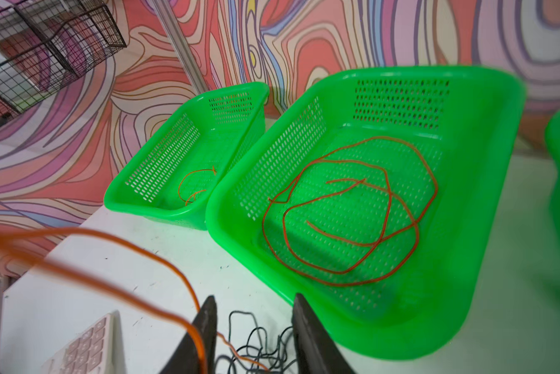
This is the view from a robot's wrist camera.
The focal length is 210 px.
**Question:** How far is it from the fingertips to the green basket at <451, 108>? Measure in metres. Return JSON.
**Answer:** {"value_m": 0.399}

